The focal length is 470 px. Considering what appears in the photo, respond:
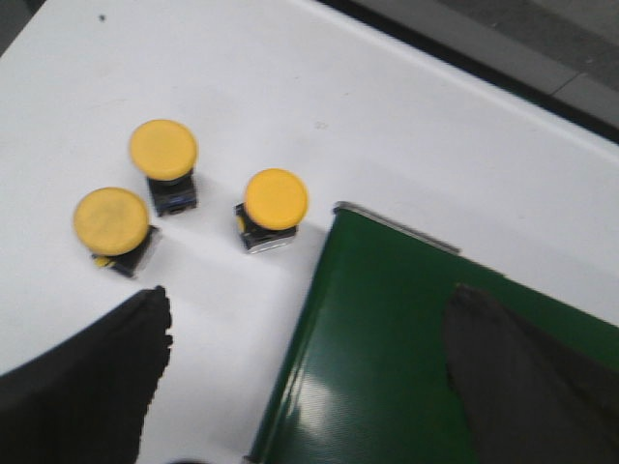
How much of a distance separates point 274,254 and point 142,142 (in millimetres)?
121

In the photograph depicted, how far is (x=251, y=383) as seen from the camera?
311 mm

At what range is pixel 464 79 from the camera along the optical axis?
432mm

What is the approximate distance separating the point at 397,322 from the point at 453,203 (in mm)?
148

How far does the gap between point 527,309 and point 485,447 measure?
0.22m

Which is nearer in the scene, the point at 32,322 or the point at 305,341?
the point at 305,341

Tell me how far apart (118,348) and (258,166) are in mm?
280

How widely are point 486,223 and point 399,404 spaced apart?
0.606 feet

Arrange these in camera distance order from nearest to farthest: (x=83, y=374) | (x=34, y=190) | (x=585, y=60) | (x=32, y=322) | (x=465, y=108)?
(x=83, y=374) < (x=32, y=322) < (x=34, y=190) < (x=585, y=60) < (x=465, y=108)

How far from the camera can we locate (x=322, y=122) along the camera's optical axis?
1.270ft

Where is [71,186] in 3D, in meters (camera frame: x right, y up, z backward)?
(-0.166, 0.017, -0.331)

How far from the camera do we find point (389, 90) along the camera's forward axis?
41.1cm

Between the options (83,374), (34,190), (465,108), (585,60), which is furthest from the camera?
(465,108)

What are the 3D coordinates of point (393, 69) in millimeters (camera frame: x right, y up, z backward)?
(73, 125, -419)

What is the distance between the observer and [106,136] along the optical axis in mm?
348

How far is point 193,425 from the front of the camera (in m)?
0.30

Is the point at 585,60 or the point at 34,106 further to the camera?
the point at 585,60

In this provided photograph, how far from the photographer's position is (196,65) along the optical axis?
0.38m

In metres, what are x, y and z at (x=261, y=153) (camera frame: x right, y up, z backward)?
(-0.038, 0.045, -0.368)

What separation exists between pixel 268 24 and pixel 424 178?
0.19 m

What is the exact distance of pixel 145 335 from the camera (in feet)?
0.34

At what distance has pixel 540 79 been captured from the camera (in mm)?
423

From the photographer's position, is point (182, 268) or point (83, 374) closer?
point (83, 374)
